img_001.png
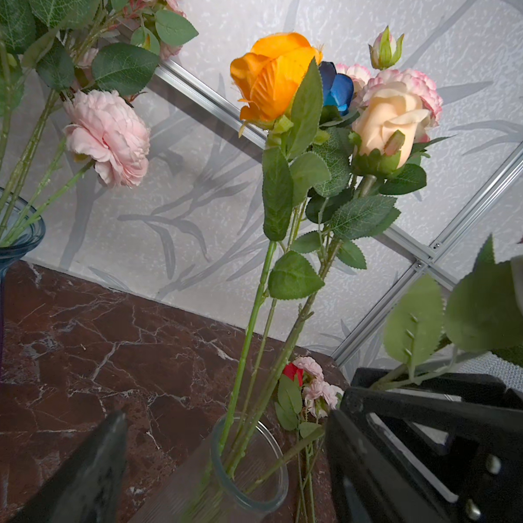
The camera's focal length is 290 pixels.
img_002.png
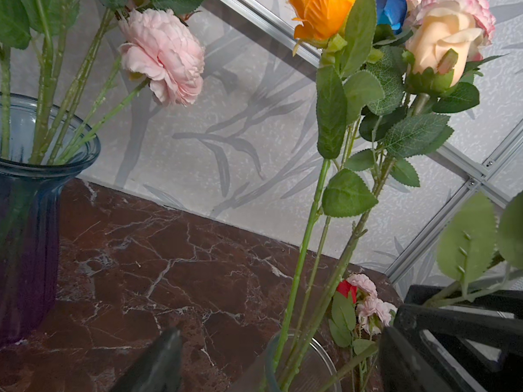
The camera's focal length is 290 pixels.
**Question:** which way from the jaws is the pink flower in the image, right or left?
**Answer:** left

